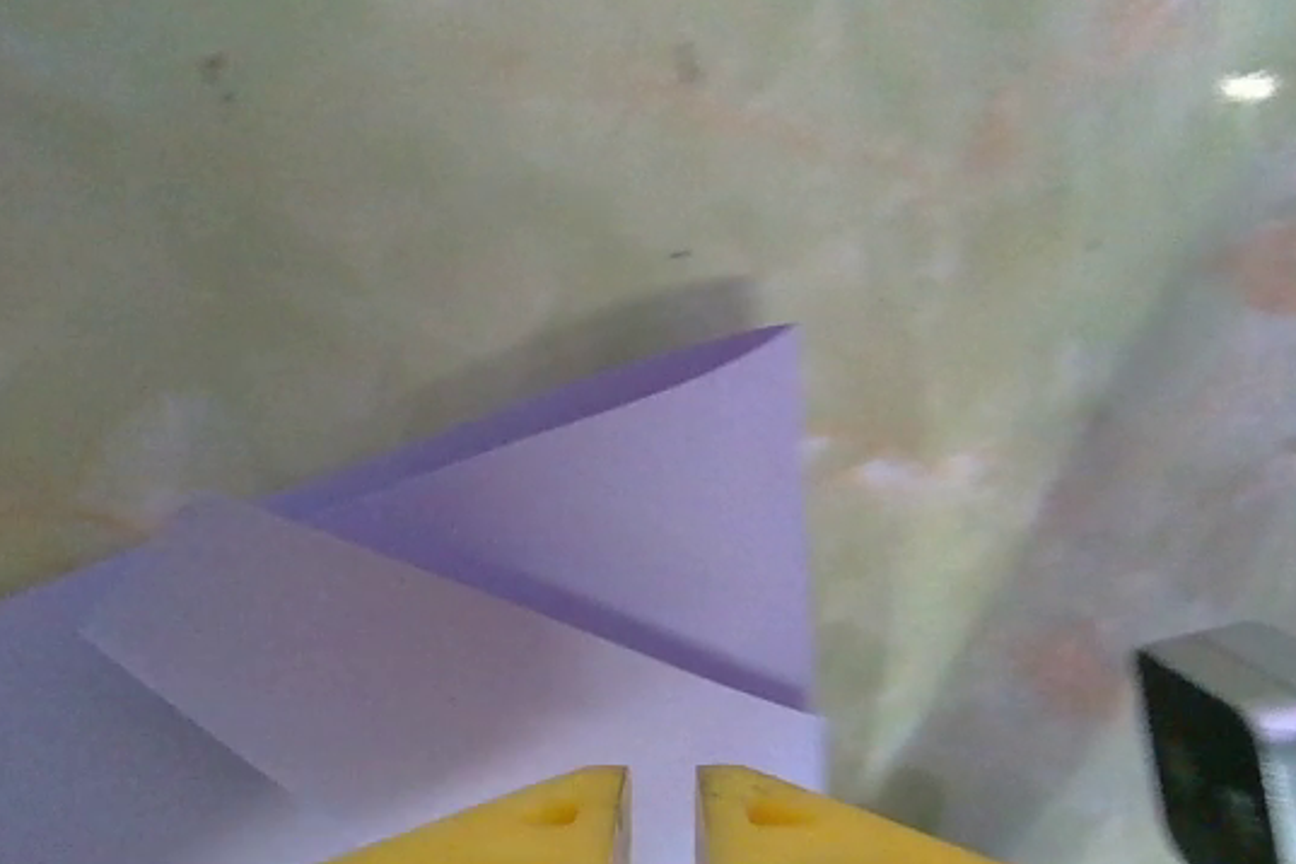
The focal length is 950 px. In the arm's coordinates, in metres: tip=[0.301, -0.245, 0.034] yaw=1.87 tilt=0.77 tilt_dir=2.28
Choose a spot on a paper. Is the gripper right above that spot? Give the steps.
Paper: pixel (606, 532)
Where the gripper would land: (544, 680)
Error right in the image ≈ 0.010 m
Error up in the image ≈ 0.016 m
Image right, in the arm's axes = (cos(yaw), sin(yaw)) = (cos(1.87), sin(1.87)) = (-0.295, 0.956)
Image up, in the arm's axes = (-sin(yaw), cos(yaw)) = (-0.956, -0.295)
Move = error right × image right + error up × image up = 0.010 × (-0.295, 0.956) + 0.016 × (-0.956, -0.295) = (-0.018, 0.005) m
New position = tip + move = (0.301, -0.245) + (-0.018, 0.005) = (0.283, -0.240) m
Distance to move = √((-0.018)² + 0.005²) = 0.019 m
Lined up (within 0.02 m)? 0.019 < 0.02, so yes
